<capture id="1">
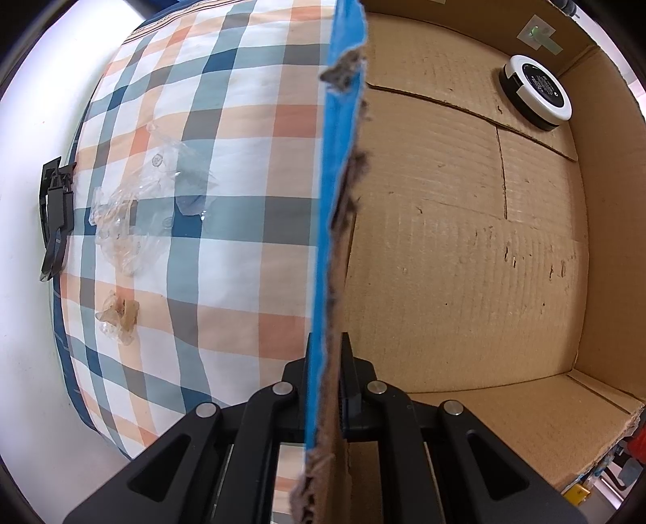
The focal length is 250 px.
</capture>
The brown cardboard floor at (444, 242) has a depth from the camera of 14.7 cm.
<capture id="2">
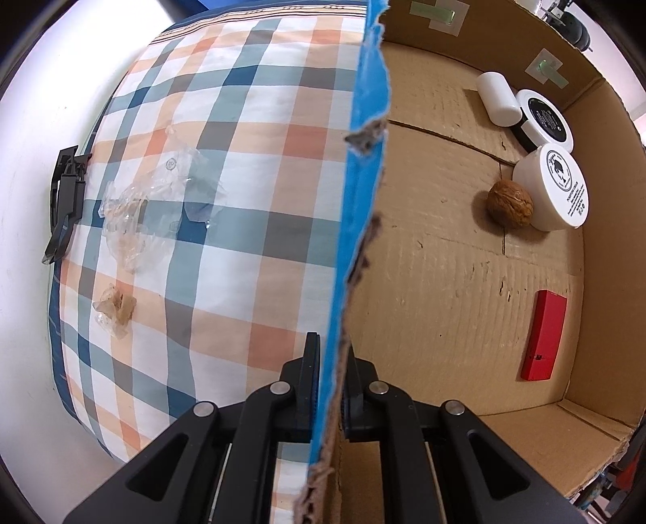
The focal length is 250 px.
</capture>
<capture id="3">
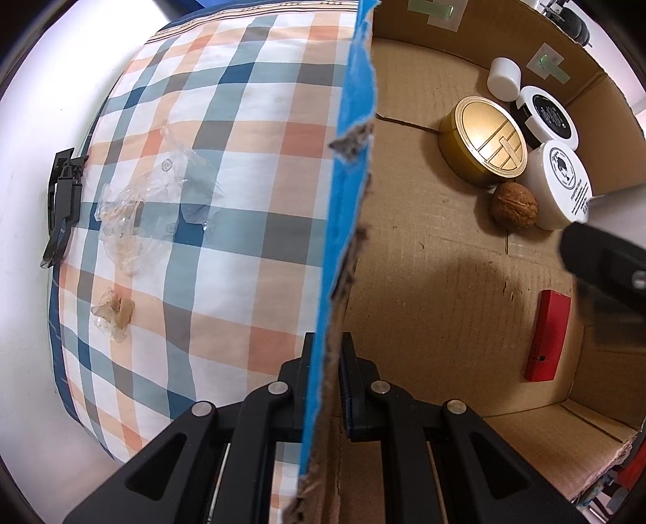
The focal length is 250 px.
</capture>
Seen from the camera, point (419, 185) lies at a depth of 16.2 cm.
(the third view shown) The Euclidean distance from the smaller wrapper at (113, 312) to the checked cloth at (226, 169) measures 14.9 cm.
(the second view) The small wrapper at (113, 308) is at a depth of 15.1 cm.
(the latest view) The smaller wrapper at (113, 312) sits 14.8 cm from the camera.
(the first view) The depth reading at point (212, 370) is 15.6 cm.
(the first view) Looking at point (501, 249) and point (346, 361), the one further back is point (501, 249).
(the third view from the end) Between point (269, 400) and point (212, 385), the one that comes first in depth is point (269, 400).
